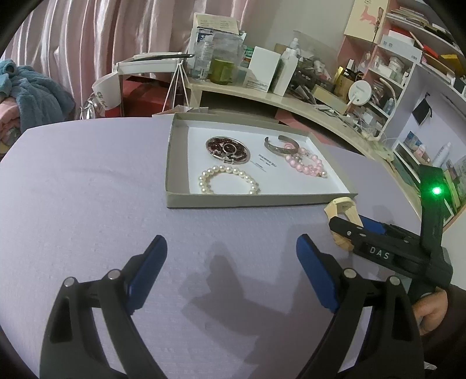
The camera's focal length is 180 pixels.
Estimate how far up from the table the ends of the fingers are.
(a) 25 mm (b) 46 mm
(b) 46 mm
